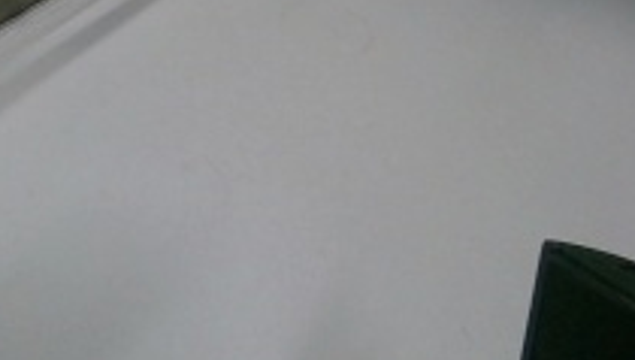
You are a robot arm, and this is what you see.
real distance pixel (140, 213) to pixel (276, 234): 4.1cm
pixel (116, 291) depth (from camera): 16.8cm
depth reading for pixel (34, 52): 22.9cm
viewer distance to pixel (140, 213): 18.9cm
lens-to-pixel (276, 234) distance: 19.8cm
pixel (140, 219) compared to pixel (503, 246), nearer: pixel (140, 219)
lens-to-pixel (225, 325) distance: 17.0cm
